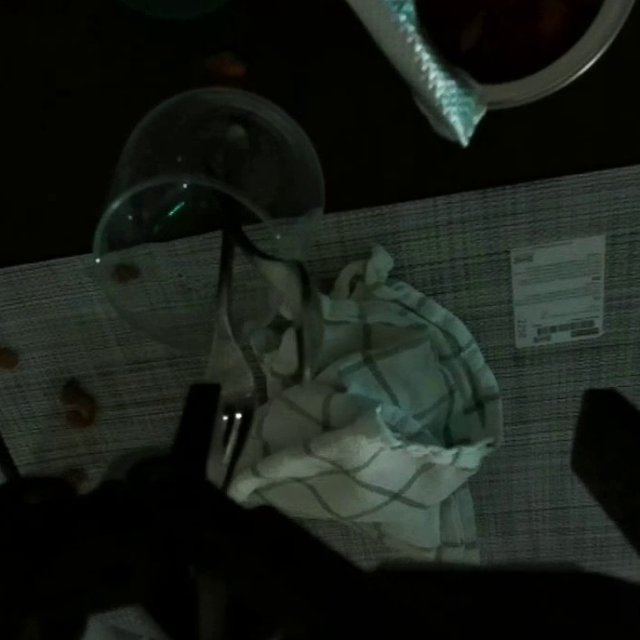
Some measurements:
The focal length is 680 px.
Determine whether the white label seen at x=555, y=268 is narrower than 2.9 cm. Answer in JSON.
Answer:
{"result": false}
